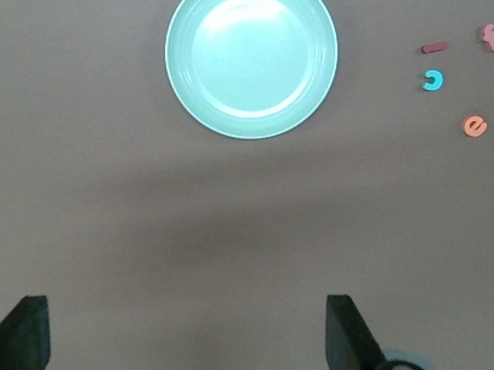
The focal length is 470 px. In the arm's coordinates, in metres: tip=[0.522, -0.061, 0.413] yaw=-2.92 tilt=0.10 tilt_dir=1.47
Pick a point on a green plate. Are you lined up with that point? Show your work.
Green plate: at (251, 38)
Going straight down, the gripper lands at: (221, 117)
Offset right in the image: about 0.037 m
Offset up in the image: about 0.092 m
Image right, in the arm's axes = (cos(yaw), sin(yaw)) = (cos(-2.92), sin(-2.92)) = (-0.976, -0.220)
Image up, in the arm's axes = (-sin(yaw), cos(yaw)) = (0.220, -0.976)
Move = offset right * image right + offset up * image up = 0.037 * (-0.976, -0.220) + 0.092 * (0.220, -0.976) = (-0.016, -0.098) m
Goal = tip + move = (0.522, -0.061) + (-0.016, -0.098) = (0.506, -0.159) m
Distance to move = sqrt((-0.016)^2 + (-0.098)^2) = 0.099 m
Lined up (within 0.02 m)? 0.099 >= 0.02, so no
